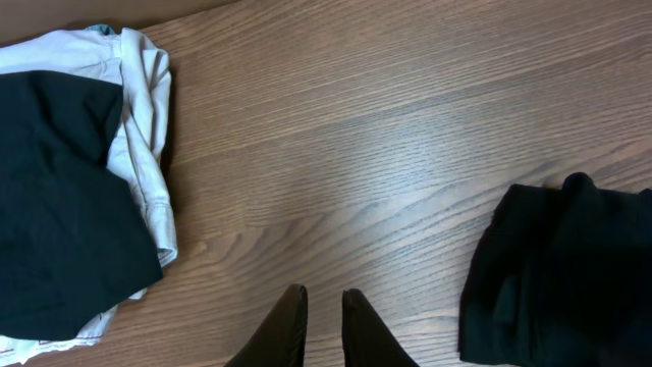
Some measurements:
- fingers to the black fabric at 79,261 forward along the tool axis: 11 centimetres
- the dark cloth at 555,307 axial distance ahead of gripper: 15 centimetres
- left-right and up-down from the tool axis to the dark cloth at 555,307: right: 21 centimetres, then down: 16 centimetres
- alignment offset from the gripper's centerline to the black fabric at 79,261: left: 18 centimetres, then down: 8 centimetres
